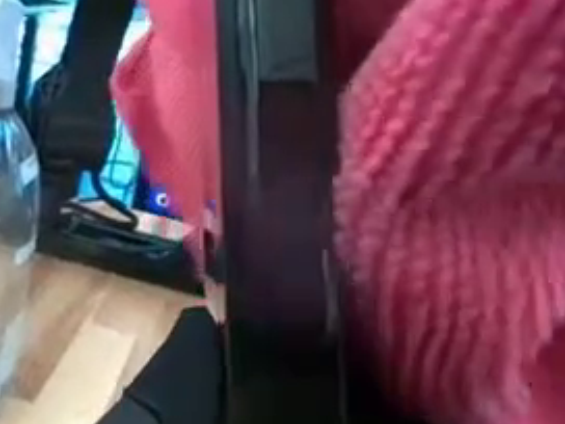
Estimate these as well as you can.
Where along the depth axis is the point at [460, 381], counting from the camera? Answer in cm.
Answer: Looks like 7.4 cm.
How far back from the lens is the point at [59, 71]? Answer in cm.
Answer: Estimated at 56.7 cm.
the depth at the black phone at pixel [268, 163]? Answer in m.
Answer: 0.068 m, roughly.
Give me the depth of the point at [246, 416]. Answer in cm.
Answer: 6.7 cm, roughly.
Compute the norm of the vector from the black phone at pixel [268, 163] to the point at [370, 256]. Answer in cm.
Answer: Around 1.4 cm.
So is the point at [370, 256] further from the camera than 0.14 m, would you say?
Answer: no
